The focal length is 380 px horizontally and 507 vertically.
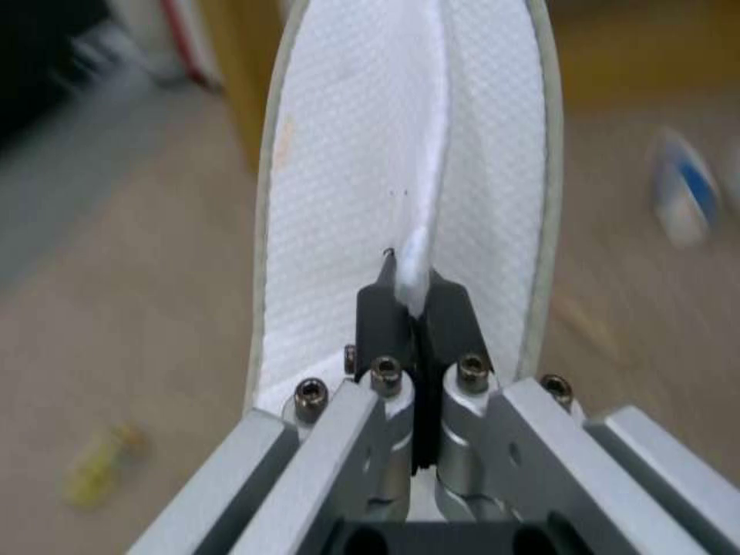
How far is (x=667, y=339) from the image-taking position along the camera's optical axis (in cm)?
51.4

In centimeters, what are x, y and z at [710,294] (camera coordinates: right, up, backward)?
(49.3, -2.4, -54.1)

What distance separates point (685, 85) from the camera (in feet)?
2.706

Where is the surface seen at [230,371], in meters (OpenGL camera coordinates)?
(-0.231, -0.121, -0.611)

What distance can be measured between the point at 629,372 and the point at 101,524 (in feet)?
2.448

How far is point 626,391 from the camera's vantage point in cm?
47.8

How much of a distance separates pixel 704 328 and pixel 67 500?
3.045 ft

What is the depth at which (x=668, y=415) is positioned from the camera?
44.7 centimetres

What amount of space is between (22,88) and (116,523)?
197.5cm

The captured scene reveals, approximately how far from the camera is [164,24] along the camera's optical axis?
144.2 centimetres

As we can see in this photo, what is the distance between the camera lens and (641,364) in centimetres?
49.8

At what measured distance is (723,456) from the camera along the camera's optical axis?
0.409 metres

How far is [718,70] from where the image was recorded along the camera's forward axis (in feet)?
2.629

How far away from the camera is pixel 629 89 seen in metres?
0.844

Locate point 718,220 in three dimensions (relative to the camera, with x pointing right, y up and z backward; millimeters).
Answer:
(567, 65, -607)
